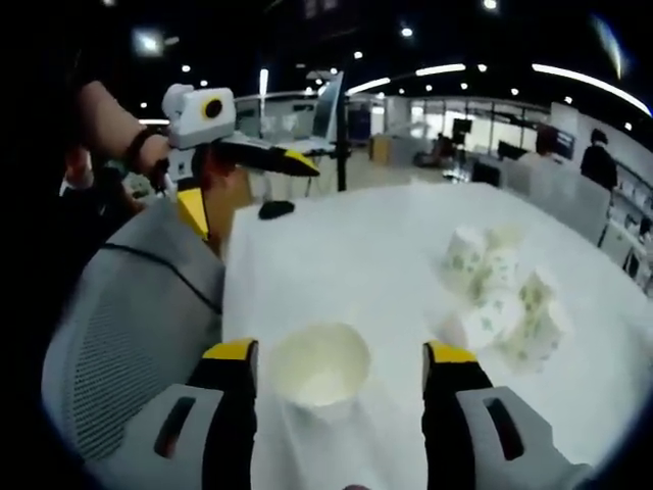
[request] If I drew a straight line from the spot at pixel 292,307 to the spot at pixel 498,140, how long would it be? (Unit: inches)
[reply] 216.1in
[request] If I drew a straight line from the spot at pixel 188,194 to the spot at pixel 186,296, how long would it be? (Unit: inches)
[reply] 6.0in
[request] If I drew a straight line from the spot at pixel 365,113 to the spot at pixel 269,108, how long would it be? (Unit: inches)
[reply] 100.5in
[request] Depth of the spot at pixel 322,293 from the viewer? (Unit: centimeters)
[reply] 29.9cm
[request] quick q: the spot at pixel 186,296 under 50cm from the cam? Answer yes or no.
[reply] yes
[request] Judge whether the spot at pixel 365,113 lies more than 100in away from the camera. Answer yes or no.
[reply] yes
